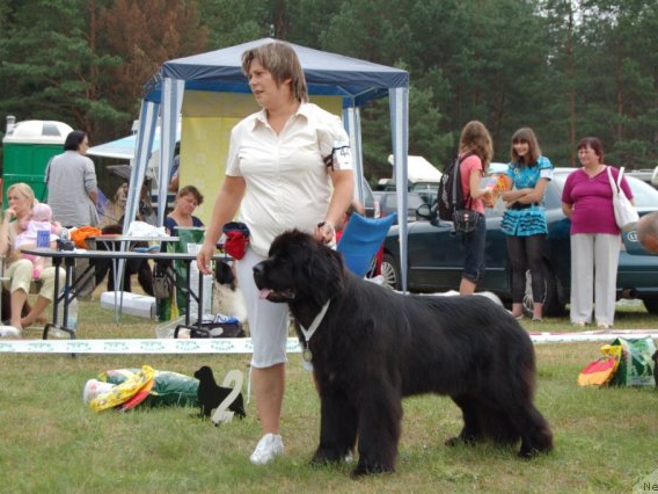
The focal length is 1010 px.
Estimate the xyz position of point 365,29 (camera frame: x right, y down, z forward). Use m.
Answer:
(1.56, -9.26, 43.16)

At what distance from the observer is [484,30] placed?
45798mm

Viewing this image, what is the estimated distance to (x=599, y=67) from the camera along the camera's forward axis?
138ft

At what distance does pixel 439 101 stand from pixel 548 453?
4087 cm

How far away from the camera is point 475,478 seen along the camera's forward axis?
4.33 meters

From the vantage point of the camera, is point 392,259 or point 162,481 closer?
point 162,481

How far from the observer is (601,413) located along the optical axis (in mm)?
5750

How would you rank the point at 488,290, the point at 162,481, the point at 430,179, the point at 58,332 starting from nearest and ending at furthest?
the point at 162,481 < the point at 58,332 < the point at 488,290 < the point at 430,179

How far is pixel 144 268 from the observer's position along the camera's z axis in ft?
39.7

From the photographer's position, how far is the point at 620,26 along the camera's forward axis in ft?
135

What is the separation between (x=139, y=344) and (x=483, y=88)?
40670 mm

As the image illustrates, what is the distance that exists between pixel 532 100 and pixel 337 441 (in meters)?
42.9

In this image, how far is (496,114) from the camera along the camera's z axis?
46955 millimetres

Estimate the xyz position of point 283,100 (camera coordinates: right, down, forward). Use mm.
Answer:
(-198, -634, 4382)

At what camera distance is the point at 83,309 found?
11267 millimetres

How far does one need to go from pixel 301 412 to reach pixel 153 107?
7864 mm

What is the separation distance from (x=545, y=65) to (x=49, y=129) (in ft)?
83.8

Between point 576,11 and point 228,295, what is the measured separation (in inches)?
1485

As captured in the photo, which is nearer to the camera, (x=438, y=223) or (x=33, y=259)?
(x=33, y=259)

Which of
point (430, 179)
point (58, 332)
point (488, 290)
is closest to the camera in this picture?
point (58, 332)

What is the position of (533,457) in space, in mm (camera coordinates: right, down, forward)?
(946, 973, 4686)

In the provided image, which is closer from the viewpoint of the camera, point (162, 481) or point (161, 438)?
point (162, 481)

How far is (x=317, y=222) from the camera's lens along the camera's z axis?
174 inches
